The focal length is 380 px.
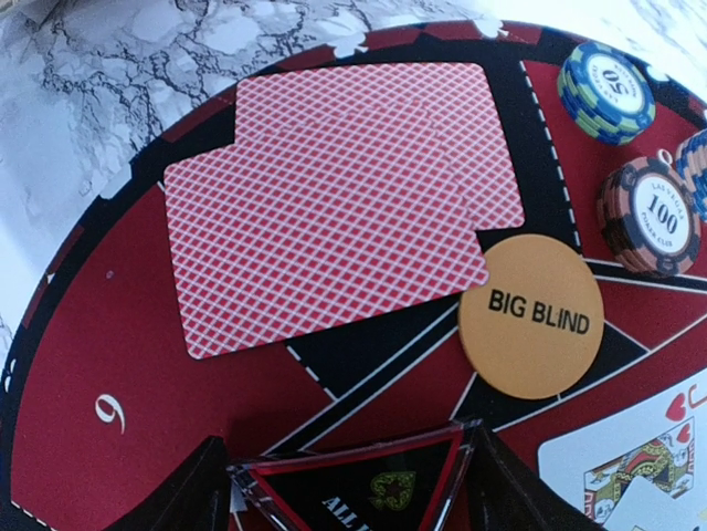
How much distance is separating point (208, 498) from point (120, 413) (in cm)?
4.5

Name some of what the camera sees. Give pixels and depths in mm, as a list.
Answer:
- face-up card (641, 465): 91 mm
- orange BIG BLIND disc (530, 315): 100 mm

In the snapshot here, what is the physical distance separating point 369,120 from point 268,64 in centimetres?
4.6

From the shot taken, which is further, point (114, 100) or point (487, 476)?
point (114, 100)

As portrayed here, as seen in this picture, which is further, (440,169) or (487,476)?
(440,169)

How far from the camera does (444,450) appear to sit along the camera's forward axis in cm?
8.9

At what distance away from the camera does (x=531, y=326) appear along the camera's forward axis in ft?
0.326

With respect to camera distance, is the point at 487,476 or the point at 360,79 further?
the point at 360,79

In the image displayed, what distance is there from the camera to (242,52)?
0.128m

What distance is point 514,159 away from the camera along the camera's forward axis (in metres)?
0.114

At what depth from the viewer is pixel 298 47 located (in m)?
0.128

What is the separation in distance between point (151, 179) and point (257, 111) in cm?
4.2

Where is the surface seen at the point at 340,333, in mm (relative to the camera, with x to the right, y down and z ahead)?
(-1, 19, 103)

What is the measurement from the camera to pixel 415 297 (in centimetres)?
10.2

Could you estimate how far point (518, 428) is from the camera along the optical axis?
9.7 cm

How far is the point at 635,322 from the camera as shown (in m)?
0.102

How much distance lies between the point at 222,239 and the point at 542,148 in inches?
4.29

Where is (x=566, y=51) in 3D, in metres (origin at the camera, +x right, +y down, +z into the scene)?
(0.094, -0.089, 0.125)
